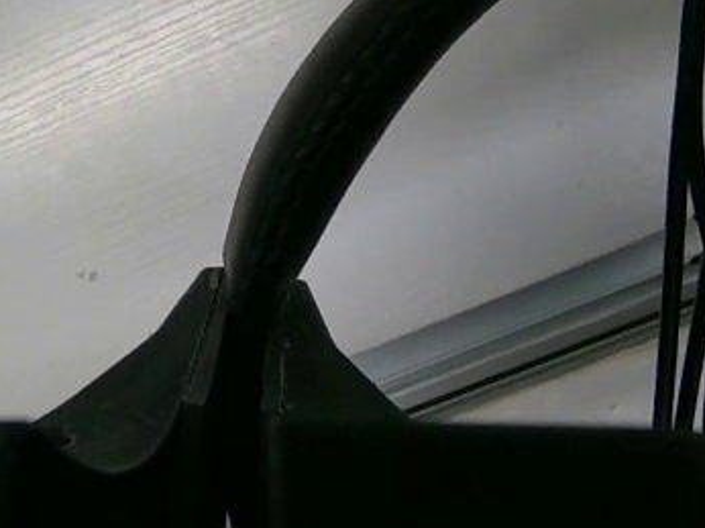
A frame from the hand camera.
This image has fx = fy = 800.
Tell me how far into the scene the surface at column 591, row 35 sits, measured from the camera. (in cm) About 33.5 cm
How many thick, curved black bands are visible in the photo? One
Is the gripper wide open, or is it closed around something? Closed around something
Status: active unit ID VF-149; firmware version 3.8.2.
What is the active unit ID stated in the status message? VF-149
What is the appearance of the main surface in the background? A pale, whitish surface
